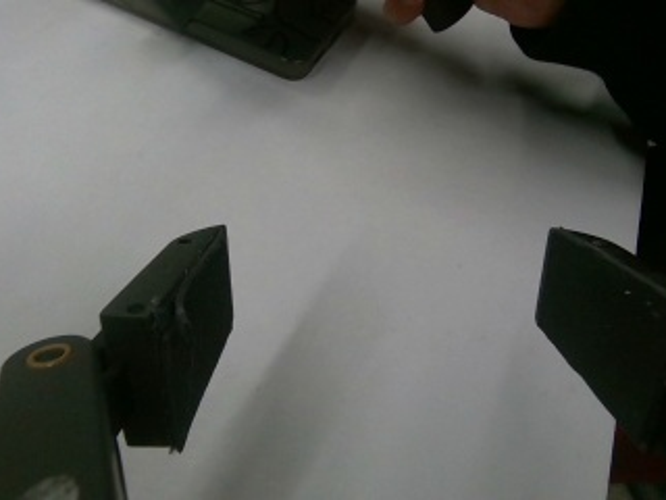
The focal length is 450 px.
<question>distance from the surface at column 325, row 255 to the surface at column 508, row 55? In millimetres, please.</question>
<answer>~190 mm</answer>
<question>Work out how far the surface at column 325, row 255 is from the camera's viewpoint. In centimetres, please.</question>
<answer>~17.2 cm</answer>
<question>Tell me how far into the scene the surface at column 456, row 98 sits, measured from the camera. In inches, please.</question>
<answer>~9.4 in</answer>
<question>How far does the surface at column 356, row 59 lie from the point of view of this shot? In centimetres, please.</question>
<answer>~24.3 cm</answer>
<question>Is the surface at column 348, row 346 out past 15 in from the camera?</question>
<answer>No</answer>
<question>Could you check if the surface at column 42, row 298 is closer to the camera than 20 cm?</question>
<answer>Yes</answer>
